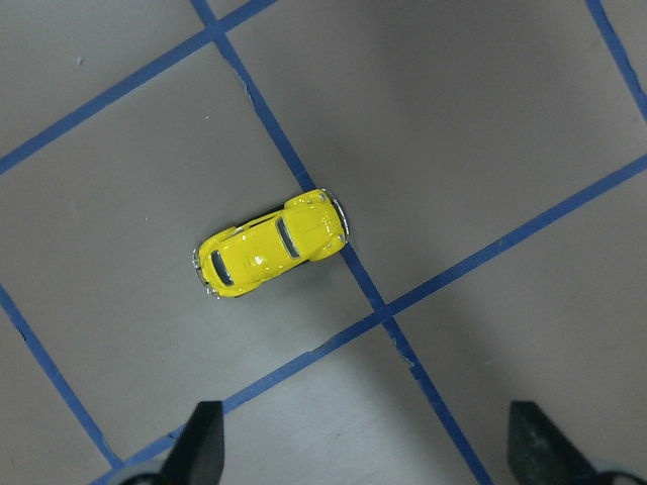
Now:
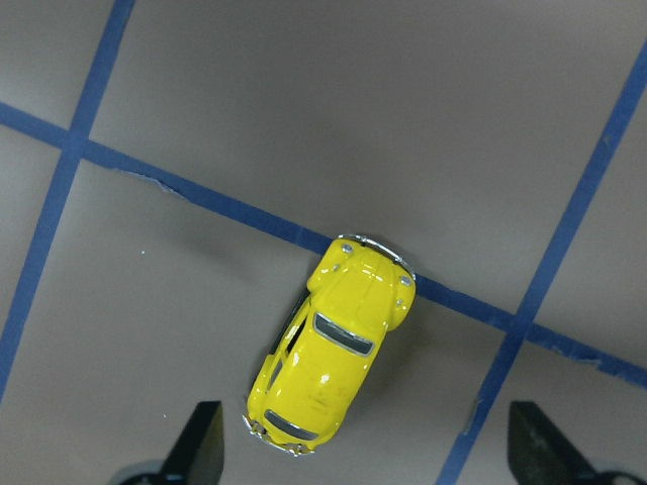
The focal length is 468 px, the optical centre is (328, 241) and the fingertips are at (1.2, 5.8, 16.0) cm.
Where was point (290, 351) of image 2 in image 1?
[250, 228]
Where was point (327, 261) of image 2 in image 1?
[306, 195]
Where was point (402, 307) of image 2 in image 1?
[328, 250]
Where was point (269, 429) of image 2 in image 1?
[205, 266]
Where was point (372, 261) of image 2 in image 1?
[330, 214]
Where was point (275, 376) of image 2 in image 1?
[230, 237]
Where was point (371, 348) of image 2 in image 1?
[297, 257]
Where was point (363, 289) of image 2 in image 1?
[315, 224]
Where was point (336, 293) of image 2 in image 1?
[299, 215]
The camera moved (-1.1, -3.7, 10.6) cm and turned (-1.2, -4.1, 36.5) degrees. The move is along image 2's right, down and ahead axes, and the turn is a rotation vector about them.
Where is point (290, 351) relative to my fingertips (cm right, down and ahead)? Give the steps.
Same point in image 1: (250, 228)
Lens distortion: small
Without the rotation = (250, 228) rotated by (1.2, 4.1, -36.5) degrees = (286, 257)
Shift in y = 257 - 351 = -94 px
Pixels from centre = 257 - 241 = 16 px
Depth = (focal length * move down - pixels from centre * move ahead) / shift = (468 * (-3.7) - 16 * 10.6) / (-94) = (-1731.6 - 169.6) / (-94) = -1901.2 / (-94) = 20.2 cm
Right of the camera = (x - centre x) * depth / focal length = (290 - 328) * 20.2 / 468 = -1.6 cm
Down from the camera = (y - centre y) * depth / focal length = (351 - 241) * 20.2 / 468 = 4.7 cm
Offset = (right, down, depth) - fingertips = (-1.6, 4.7, 20.2) - (1.2, 5.8, 16.0) = (-2.8, -1.1, 4.2) cm
Between the fingers? no
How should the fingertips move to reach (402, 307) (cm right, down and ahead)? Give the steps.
Same point in image 1: (328, 250)
Lens distortion: small
Without the rotation = (328, 250) rotated by (1.2, 4.1, -36.5) degrees = (362, 229)
Shift in y = 229 - 307 = -78 px
Pixels from centre = 229 - 241 = -12 px
Depth = (focal length * move down - pixels from centre * move ahead) / shift = (468 * (-3.7) - (-12) * 10.6) / (-78) = (-1731.6 - (-127.2)) / (-78) = -1604.4 / (-78) = 20.6 cm
Right of the camera = (x - centre x) * depth / focal length = (402 - 328) * 20.6 / 468 = 3.3 cm
Down from the camera = (y - centre y) * depth / focal length = (307 - 241) * 20.6 / 468 = 2.9 cm
Offset = (right, down, depth) - fingertips = (3.3, 2.9, 20.6) - (1.2, 5.8, 16.0) = (2.1, -2.9, 4.6) cm
Between the fingers? no
